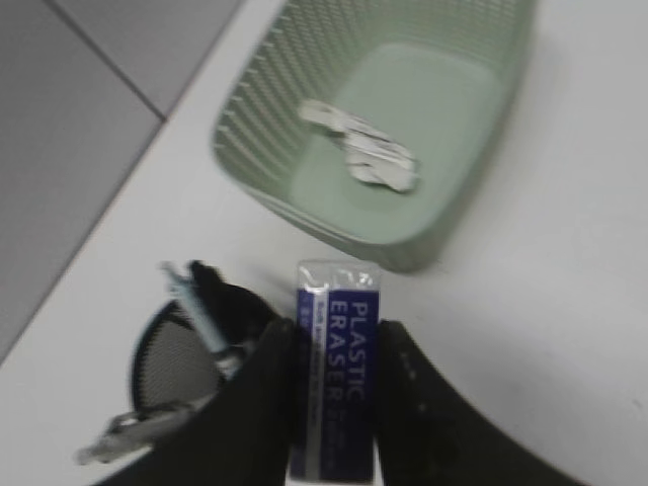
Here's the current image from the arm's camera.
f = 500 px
* **the spot at pixel (253,411) depth (from camera):** 79 millimeters
* **range to the spot at pixel (545,179):** 329 millimeters
* **the spot at pixel (132,45) range from camera:** 380 millimeters
